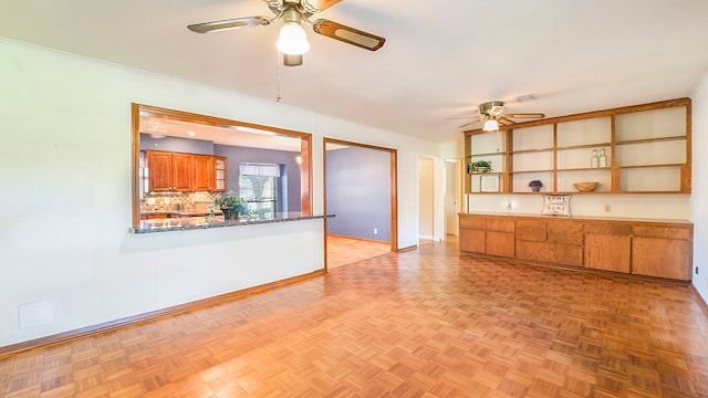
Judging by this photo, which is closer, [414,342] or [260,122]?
[414,342]

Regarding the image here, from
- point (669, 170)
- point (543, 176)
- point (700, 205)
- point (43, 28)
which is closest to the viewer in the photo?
point (43, 28)

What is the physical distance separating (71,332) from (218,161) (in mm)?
5332

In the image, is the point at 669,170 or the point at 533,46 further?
the point at 669,170

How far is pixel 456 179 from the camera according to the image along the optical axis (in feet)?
27.6

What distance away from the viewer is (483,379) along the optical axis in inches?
81.6

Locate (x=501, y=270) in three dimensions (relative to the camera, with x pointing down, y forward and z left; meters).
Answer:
(1.12, 4.90, -2.33)

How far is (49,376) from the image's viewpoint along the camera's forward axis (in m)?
2.14

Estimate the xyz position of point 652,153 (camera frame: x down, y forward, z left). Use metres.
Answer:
(-0.66, 4.49, -4.30)

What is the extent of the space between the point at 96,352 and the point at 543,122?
6372 mm

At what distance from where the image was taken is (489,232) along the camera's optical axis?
5.65m

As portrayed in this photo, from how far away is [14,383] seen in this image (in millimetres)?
2066

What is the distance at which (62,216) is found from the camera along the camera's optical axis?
8.71 feet

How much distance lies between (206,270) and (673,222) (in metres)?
5.86

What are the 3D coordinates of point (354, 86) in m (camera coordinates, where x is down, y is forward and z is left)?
(-1.24, 3.45, -0.01)

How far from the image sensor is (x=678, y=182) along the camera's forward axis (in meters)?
4.33

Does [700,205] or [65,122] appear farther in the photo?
[700,205]

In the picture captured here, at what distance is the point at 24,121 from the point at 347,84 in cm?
279

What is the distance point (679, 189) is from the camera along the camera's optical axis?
14.1ft

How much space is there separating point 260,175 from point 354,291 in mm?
5653

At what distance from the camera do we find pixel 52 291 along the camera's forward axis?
8.60ft

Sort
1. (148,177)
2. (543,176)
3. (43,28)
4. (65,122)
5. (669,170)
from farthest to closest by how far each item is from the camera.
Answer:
1. (148,177)
2. (543,176)
3. (669,170)
4. (65,122)
5. (43,28)

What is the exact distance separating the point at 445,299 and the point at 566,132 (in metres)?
3.72
